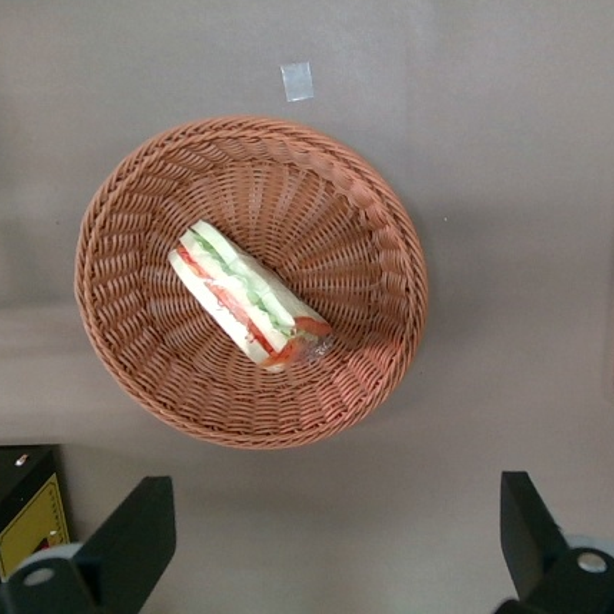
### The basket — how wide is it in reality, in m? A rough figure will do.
0.30 meters

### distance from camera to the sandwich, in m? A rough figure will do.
0.42 meters

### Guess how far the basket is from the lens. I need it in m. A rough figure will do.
0.51 meters

